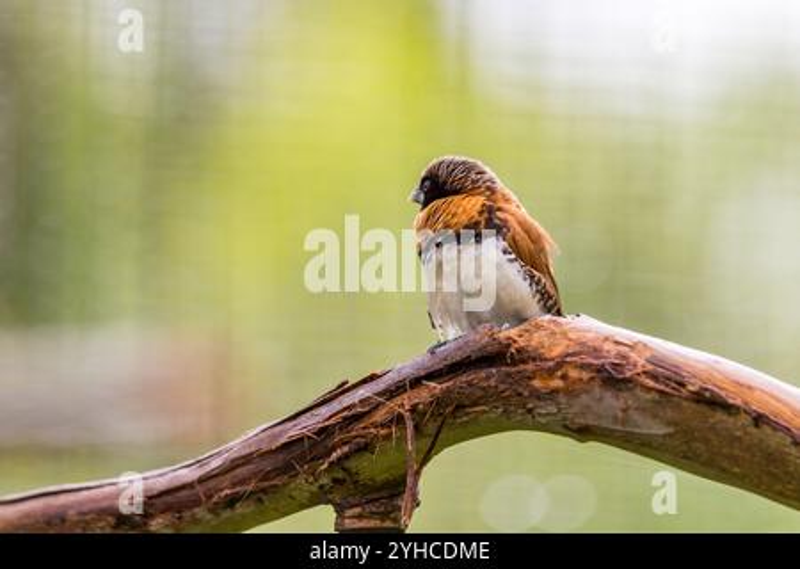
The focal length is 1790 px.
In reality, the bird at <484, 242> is 5cm wide.
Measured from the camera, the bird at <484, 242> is 70cm away.
